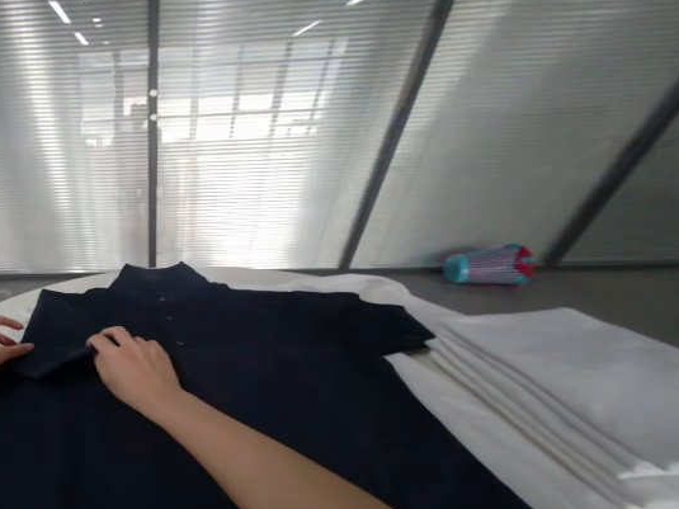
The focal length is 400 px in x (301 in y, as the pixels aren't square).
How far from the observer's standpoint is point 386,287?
2.453 feet

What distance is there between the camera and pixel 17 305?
496 mm

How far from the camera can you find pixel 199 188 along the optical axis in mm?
4170

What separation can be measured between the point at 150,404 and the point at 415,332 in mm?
382

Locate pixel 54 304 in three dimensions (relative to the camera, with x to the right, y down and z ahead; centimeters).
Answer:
(-36.9, 7.9, 48.1)

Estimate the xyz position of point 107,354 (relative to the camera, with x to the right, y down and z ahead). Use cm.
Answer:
(-21.0, 13.0, 36.1)

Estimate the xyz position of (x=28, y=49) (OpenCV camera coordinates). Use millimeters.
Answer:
(-2020, -2018, 2593)

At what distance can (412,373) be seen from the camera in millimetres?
531

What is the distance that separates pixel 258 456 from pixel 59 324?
1.107ft

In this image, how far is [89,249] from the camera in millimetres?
4517

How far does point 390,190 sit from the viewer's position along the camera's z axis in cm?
257.8

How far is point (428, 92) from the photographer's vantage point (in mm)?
2731

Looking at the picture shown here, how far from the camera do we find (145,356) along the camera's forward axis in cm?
38.0

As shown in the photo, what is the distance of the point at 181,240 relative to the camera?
402.5 cm
